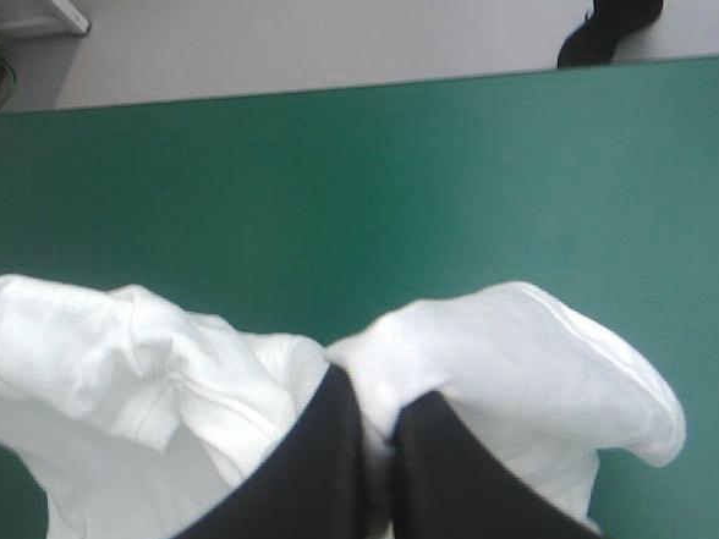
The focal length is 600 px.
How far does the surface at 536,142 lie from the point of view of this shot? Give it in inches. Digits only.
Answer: 19.8
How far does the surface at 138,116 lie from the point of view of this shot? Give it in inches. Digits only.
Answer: 26.6
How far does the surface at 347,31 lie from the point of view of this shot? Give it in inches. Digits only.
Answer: 66.4
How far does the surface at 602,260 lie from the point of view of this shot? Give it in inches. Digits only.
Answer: 17.6
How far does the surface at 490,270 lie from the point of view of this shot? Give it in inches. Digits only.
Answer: 18.6
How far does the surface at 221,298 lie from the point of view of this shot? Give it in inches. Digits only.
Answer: 21.3
